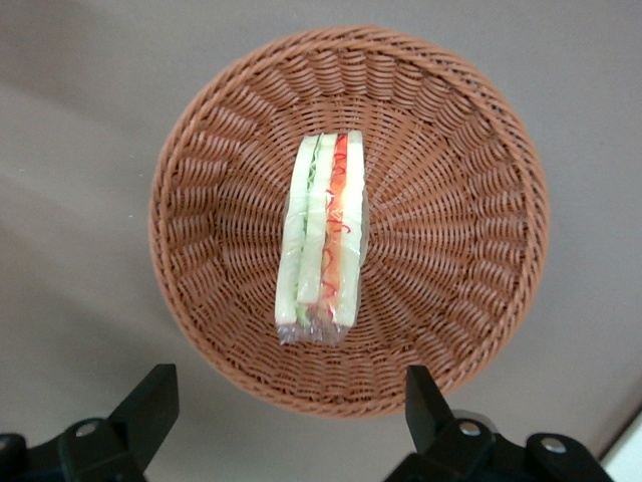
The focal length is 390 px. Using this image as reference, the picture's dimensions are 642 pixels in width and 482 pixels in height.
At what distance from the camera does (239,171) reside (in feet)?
1.062

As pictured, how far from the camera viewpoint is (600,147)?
1.029ft

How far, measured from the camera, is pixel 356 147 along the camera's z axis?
10.67 inches

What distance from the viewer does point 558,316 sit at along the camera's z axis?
13.65 inches

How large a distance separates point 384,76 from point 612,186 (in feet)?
0.696

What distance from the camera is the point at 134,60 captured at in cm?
31.9

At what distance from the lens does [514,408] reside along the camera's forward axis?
36.9cm

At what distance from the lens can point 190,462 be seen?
0.403 meters

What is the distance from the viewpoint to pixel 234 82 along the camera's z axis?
0.870ft

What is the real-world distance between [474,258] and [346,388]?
0.500 ft

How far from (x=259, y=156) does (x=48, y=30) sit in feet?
0.657

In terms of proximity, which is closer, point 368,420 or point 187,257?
point 187,257

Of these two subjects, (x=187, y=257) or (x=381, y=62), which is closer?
(x=381, y=62)

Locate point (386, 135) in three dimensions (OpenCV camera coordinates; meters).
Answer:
(0.050, -0.088, 0.309)

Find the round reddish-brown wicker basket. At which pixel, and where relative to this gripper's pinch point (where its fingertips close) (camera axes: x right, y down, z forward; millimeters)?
[452, 231], offset (118, -65, 156)

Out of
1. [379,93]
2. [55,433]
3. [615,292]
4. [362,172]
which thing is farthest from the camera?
[55,433]

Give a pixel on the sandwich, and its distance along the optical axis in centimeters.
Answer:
(323, 239), 23.8 centimeters

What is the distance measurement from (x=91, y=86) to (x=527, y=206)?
14.06 inches

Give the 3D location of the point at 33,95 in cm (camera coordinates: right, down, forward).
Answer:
(-24.7, -12.8, 33.0)
